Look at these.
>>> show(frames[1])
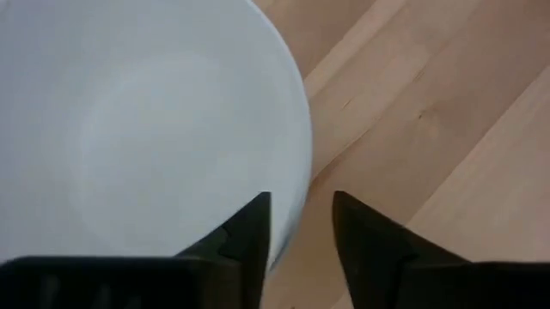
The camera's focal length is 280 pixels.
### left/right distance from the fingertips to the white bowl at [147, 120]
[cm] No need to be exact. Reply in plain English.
To line the gripper up with the white bowl at [147, 120], it needs to move 9 cm left.

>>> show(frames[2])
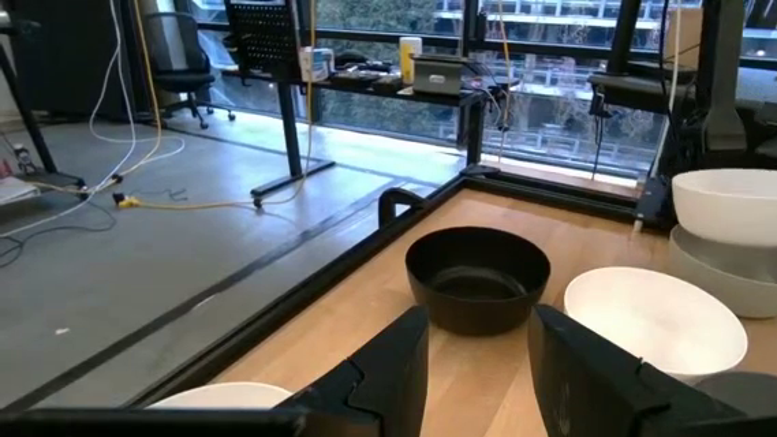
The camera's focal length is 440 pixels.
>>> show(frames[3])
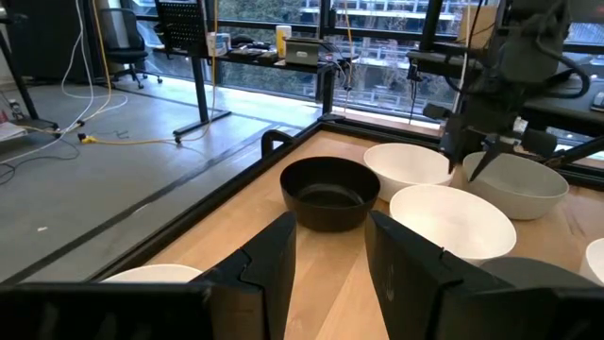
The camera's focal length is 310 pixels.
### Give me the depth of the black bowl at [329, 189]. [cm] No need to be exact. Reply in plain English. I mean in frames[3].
The camera sees the black bowl at [329, 189] at a depth of 56 cm.

